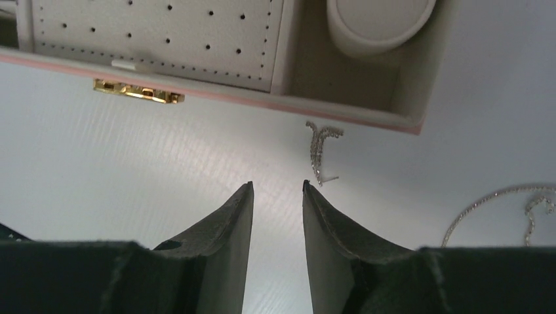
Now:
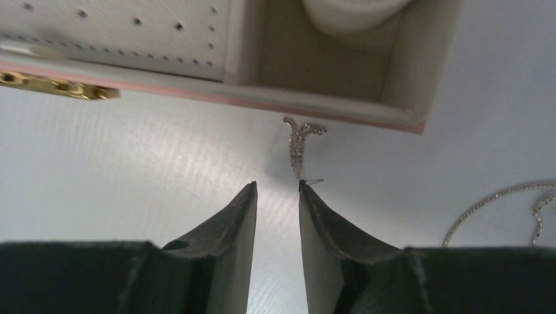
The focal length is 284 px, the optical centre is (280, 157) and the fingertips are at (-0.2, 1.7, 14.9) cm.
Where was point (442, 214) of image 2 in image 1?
[443, 211]
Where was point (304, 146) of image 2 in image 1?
[323, 147]
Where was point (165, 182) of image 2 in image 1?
[201, 175]
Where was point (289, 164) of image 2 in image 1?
[309, 162]
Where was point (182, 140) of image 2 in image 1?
[219, 139]
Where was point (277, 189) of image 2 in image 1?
[298, 184]
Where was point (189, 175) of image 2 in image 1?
[222, 169]
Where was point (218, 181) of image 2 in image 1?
[246, 175]
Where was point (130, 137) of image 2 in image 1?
[173, 135]
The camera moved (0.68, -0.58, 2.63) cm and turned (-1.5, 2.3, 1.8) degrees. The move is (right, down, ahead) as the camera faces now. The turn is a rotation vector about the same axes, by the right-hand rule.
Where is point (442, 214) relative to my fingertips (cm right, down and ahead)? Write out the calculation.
In image 1: (443, 211)
Lens distortion: small, but the parallax is too slight for a reliable depth
Depth: about 16.3 cm
Right of the camera = (x - centre x) * depth / focal length = (442 - 280) * 16.3 / 284 = 9.3 cm
Down from the camera = (y - centre y) * depth / focal length = (214 - 157) * 16.3 / 284 = 3.3 cm
From the fingertips = (right, down, depth) - fingertips = (9.3, 3.3, 16.3) - (-0.2, 1.7, 14.9) = (9.5, 1.6, 1.4) cm
Is that point where the fingertips would close? no
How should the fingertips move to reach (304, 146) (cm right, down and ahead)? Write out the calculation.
In image 1: (323, 147)
Lens distortion: small
Corrected for the turn = (323, 147) rotated by (1.5, -2.3, -1.8) degrees = (311, 138)
Disparity in y = 138 - 146 = -8 px, too small to triangulate
Depth: about 16.0 cm
Right of the camera = (x - centre x) * depth / focal length = (304 - 280) * 16.0 / 284 = 1.4 cm
Down from the camera = (y - centre y) * depth / focal length = (146 - 157) * 16.0 / 284 = -0.6 cm
From the fingertips = (right, down, depth) - fingertips = (1.4, -0.6, 16.0) - (-0.2, 1.7, 14.9) = (1.6, -2.3, 1.1) cm
Is that point where the fingertips would close? no
